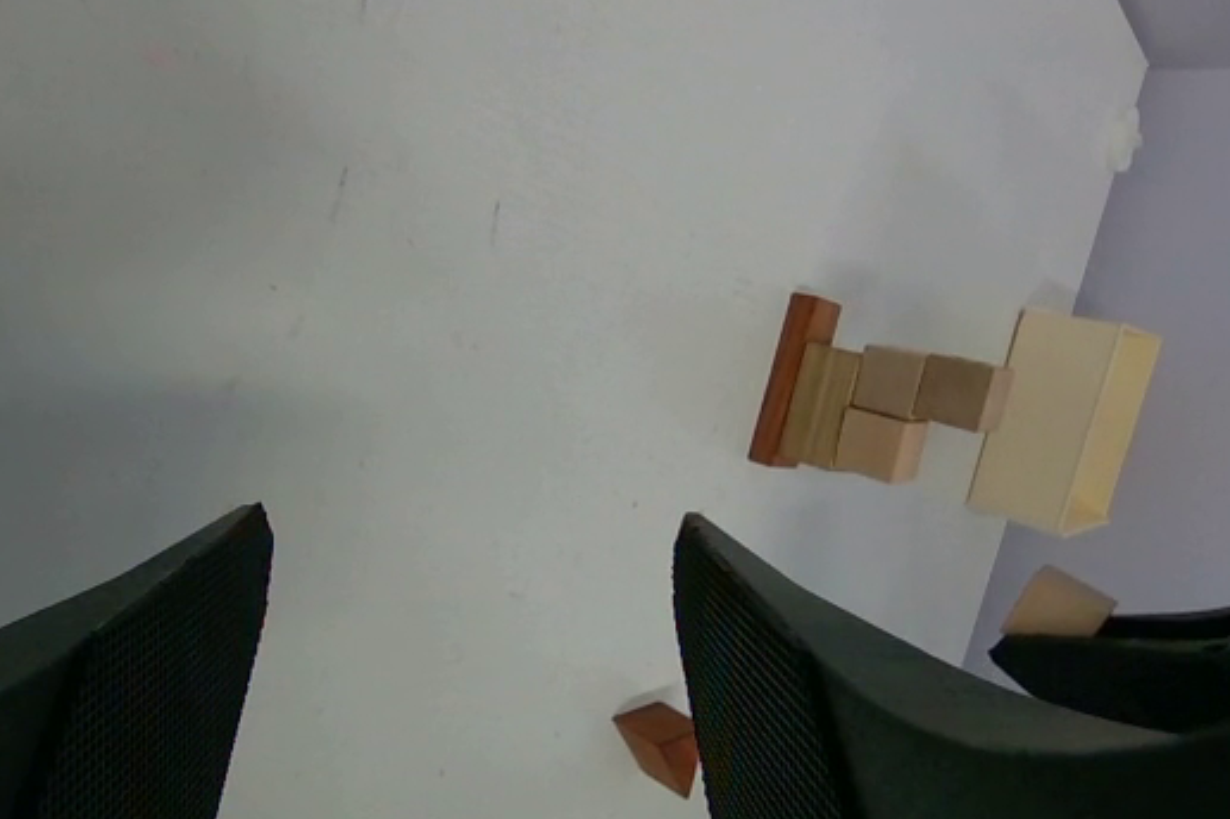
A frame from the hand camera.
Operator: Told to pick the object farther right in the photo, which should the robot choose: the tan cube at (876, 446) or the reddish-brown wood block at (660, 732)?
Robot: the tan cube
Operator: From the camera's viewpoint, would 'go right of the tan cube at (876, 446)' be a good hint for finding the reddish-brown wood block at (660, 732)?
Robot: no
